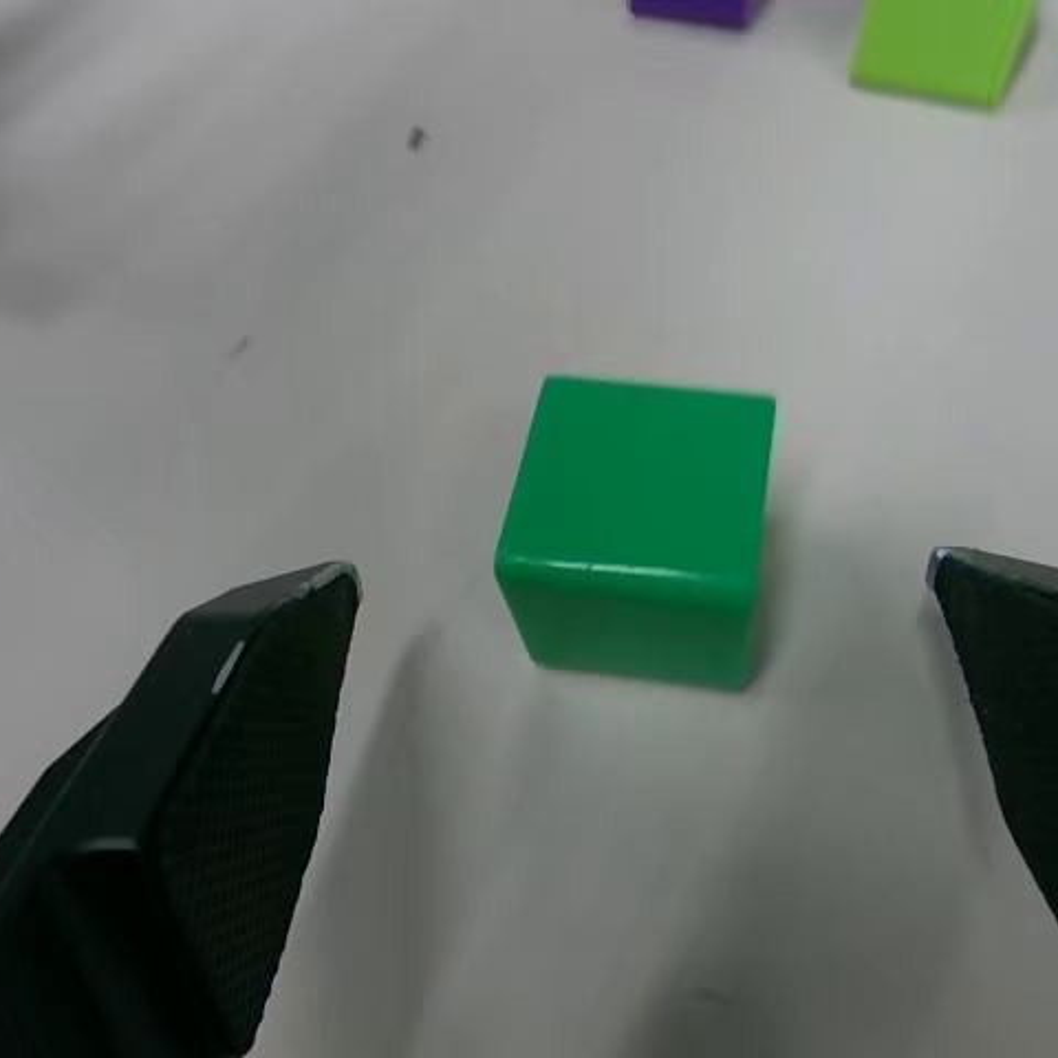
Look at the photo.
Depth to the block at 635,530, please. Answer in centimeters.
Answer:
10.0
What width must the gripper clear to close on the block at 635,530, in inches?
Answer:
1.2
